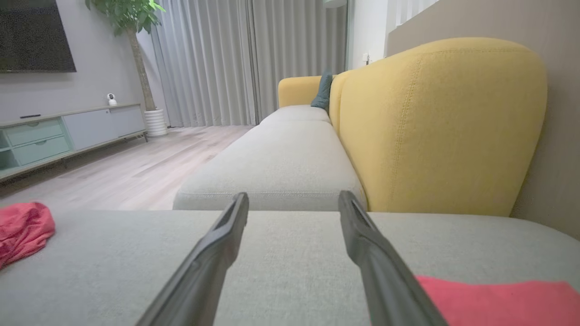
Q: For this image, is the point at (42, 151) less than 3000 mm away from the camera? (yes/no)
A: yes
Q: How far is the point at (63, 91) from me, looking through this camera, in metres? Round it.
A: roughly 2.17 m
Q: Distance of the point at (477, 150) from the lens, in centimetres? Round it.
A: roughly 44 cm
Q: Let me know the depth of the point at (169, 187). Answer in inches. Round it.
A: roughly 59 in
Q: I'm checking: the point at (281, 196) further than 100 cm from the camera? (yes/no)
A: no
